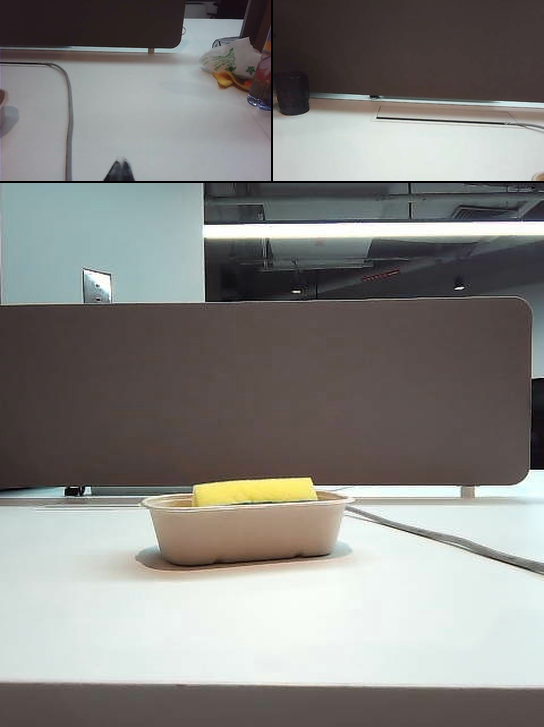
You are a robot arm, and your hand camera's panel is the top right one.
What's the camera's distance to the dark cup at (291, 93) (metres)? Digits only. 0.590
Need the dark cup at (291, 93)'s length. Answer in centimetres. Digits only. 11.3
